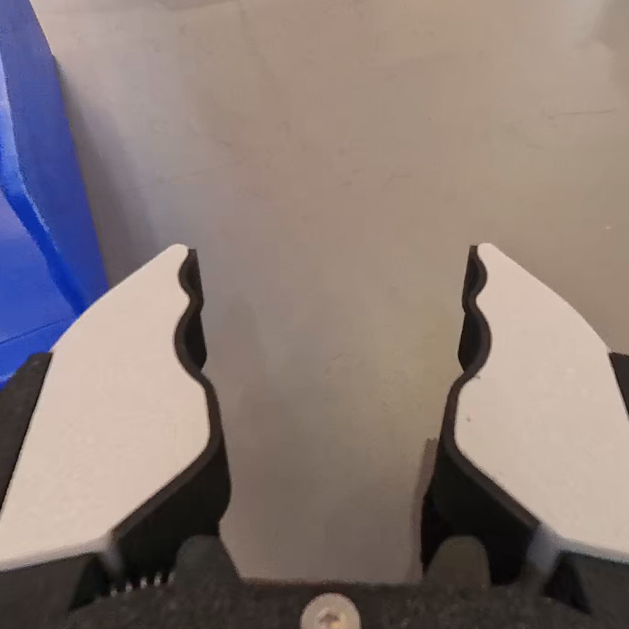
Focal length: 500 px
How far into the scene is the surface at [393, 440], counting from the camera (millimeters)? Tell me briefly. The range from the camera to the surface at [393, 440] is 182 millimeters.
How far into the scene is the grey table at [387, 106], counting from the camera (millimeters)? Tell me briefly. The range from the camera to the grey table at [387, 106] is 278 millimeters.
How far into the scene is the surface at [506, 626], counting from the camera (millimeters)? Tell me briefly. The range from the camera to the surface at [506, 626] is 50 millimeters.
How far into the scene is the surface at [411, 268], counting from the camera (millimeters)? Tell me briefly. The range from the camera to the surface at [411, 268] is 220 millimeters.
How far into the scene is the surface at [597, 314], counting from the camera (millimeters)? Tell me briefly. The range from the camera to the surface at [597, 314] is 200 millimeters.
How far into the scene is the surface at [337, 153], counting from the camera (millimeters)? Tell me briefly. The range from the camera to the surface at [337, 153] is 261 millimeters.
